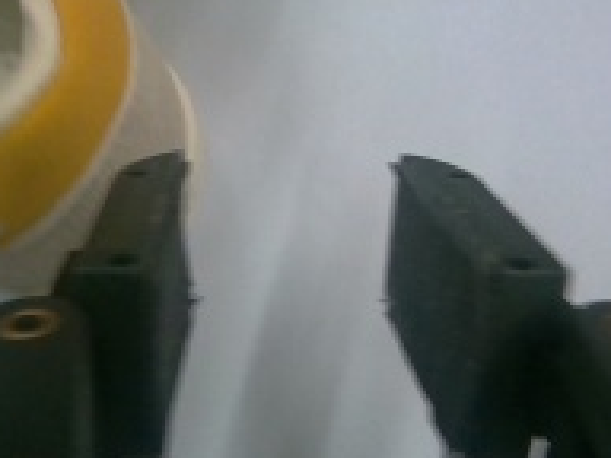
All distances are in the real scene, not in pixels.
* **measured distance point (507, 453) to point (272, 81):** 11.0 centimeters
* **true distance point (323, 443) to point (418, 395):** 2.2 centimeters
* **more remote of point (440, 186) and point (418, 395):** point (418, 395)
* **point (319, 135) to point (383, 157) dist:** 1.6 centimeters
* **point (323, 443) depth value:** 14.8 centimeters
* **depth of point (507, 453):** 8.4 centimeters
